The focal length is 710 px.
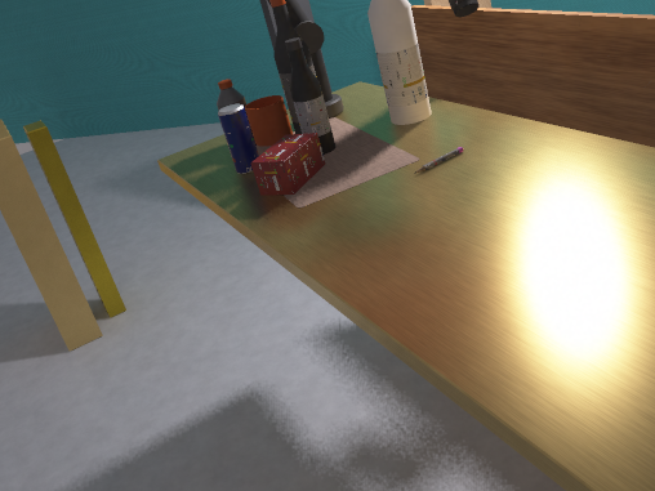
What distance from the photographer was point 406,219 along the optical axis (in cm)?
108.0

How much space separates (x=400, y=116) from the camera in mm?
1459

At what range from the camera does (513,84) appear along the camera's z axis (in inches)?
64.05

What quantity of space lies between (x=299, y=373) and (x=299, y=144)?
1050 mm

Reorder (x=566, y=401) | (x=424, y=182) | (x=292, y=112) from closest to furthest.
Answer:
(x=566, y=401) < (x=424, y=182) < (x=292, y=112)

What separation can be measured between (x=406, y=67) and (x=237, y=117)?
35.3 centimetres

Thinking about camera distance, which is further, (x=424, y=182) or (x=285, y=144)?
(x=285, y=144)

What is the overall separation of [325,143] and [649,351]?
0.844 m

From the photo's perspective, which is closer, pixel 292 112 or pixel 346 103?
pixel 292 112

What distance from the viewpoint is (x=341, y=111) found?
163.4 centimetres

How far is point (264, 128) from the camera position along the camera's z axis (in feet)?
5.033

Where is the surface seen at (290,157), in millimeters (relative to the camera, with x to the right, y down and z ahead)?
(-66, -157, 1261)

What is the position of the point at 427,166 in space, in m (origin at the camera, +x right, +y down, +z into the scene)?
(0.174, -0.137, 1.221)

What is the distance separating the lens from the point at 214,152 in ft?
5.274

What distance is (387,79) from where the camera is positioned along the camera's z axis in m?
1.431

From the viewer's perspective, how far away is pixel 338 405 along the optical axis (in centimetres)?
200.7

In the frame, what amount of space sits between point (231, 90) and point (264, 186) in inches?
14.48
